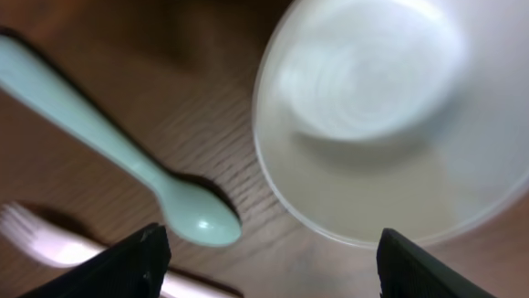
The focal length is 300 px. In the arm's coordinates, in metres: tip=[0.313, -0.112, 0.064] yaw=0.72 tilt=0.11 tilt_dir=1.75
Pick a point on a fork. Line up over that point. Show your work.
Fork: pixel (57, 248)
Where the gripper would land: (261, 160)
Error right in the image ≈ -0.119 m
Error up in the image ≈ -0.050 m
Image right, in the arm's axes = (cos(yaw), sin(yaw)) = (cos(0.72), sin(0.72)) = (0.752, 0.659)
Image up, in the arm's axes = (-sin(yaw), cos(yaw)) = (-0.659, 0.752)
Move = error right × image right + error up × image up = -0.119 × (0.752, 0.659) + (-0.050) × (-0.659, 0.752) = (-0.057, -0.116) m
New position = tip + move = (0.313, -0.112) + (-0.057, -0.116) = (0.256, -0.228) m
Length of the move = √((-0.057)² + (-0.116)²) = 0.129 m
Lined up before the move (within 0.02 m)? 0.129 ≥ 0.02, so no
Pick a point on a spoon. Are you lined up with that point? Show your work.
Spoon: pixel (202, 219)
Where the gripper would land: (261, 160)
Error right in the image ≈ -0.034 m
Error up in the image ≈ -0.033 m
Image right, in the arm's axes = (cos(yaw), sin(yaw)) = (cos(0.72), sin(0.72)) = (0.752, 0.659)
Image up, in the arm's axes = (-sin(yaw), cos(yaw)) = (-0.659, 0.752)
Move = error right × image right + error up × image up = -0.034 × (0.752, 0.659) + (-0.033) × (-0.659, 0.752) = (-0.004, -0.047) m
New position = tip + move = (0.313, -0.112) + (-0.004, -0.047) = (0.309, -0.159) m
Length of the move = √((-0.004)² + (-0.047)²) = 0.047 m
Lined up (within 0.02 m)? 0.047 ≥ 0.02, so no
